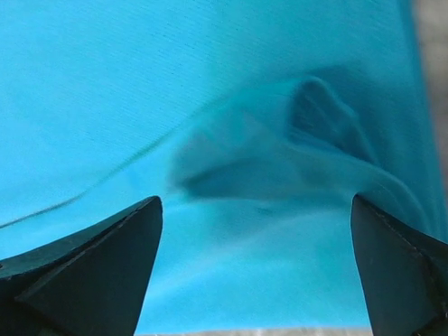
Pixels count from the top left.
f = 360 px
Q: Is the teal-blue cloth at pixel 240,85 left or right of the gripper, and by how much? Answer in cm.
A: 0.6 cm to the left
Q: how much further forward from the jaw tips to the teal-blue cloth at pixel 240,85
Answer in cm.
A: 3.2 cm
